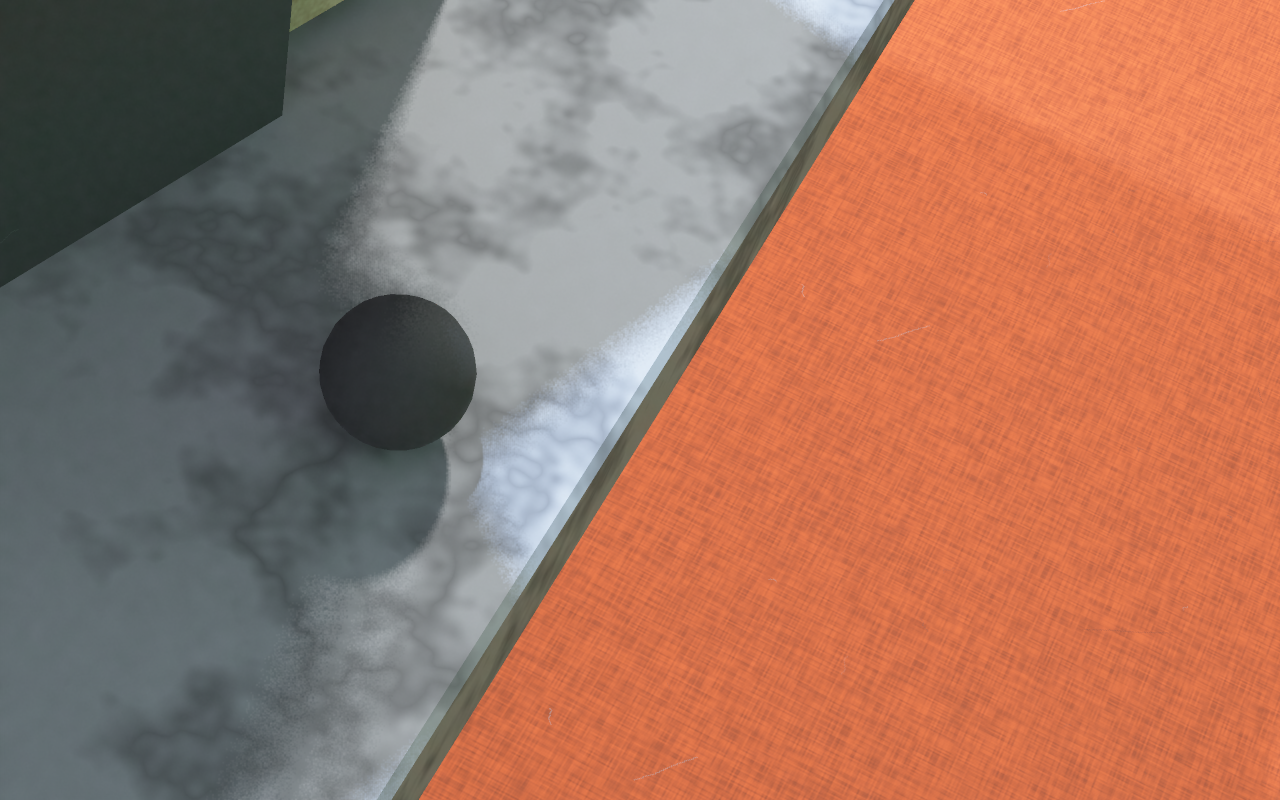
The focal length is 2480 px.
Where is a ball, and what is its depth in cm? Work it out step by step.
Location: (397, 372)
Edge pixels: (354, 307), (440, 436)
Size in the image = √((440 − 354)² + (436 − 307)²) = 155 px
Actual size ≈ 3.1 cm
Distance from the camera = focal length × actual size / size in the image = 2480 × 3.1 / 155 = 49.6 cm
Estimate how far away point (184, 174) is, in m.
0.538
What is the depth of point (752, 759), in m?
1.221
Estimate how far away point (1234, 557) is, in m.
1.351
